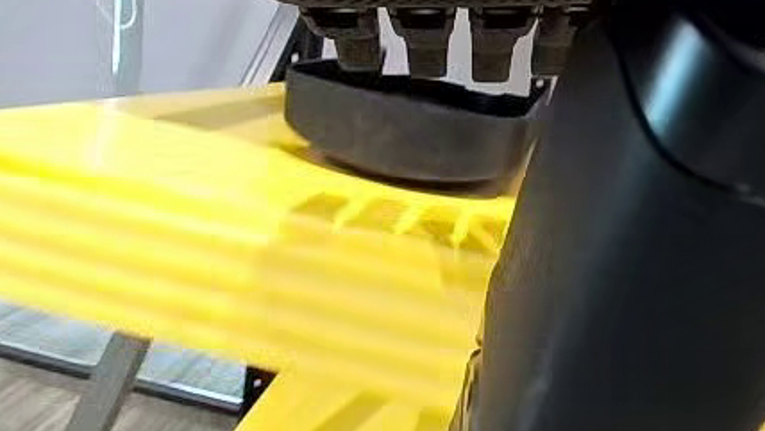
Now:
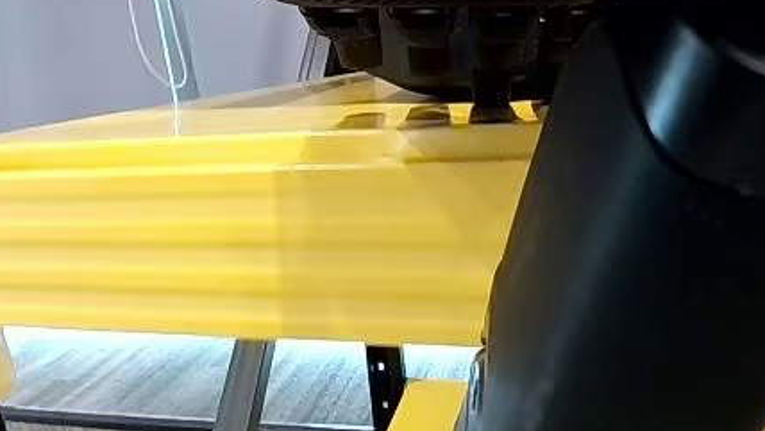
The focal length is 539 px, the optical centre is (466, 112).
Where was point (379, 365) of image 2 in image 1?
hidden
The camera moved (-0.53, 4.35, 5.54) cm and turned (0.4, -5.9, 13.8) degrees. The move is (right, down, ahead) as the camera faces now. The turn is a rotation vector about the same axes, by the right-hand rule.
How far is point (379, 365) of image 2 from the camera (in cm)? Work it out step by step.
In image 1: hidden, so can't triangulate
Depth: about 79.7 cm
